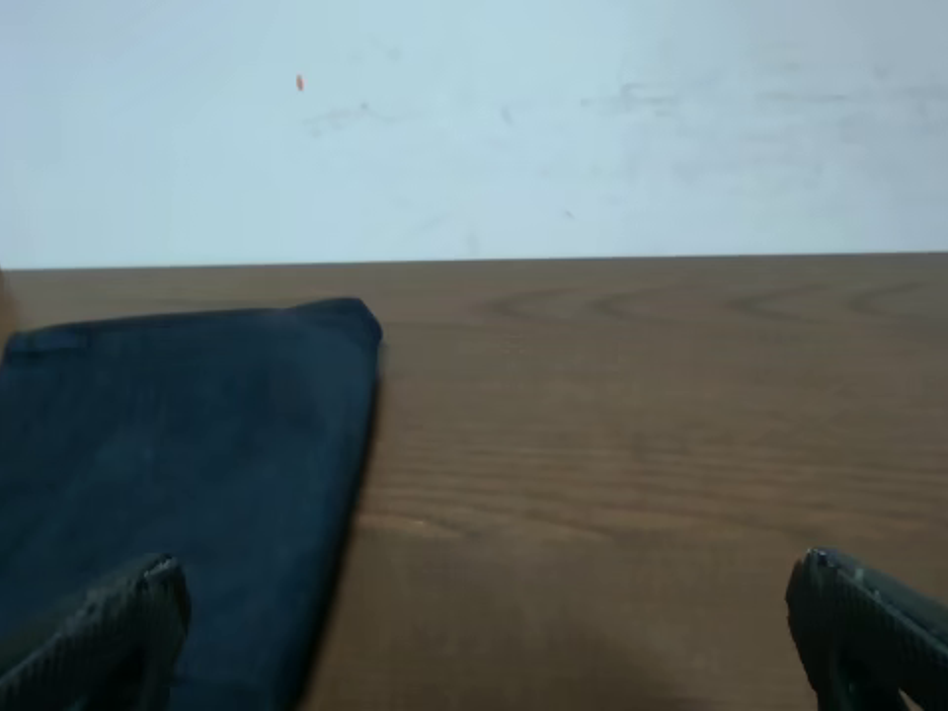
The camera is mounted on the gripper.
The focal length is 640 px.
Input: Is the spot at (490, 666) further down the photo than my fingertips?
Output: Yes.
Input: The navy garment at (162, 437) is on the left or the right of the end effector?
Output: Left.
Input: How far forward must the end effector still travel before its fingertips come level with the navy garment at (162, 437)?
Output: 217 mm.
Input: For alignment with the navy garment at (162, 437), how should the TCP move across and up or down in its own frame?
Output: Left: 176 mm; down: 117 mm.
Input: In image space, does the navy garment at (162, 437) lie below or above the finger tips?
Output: Above.
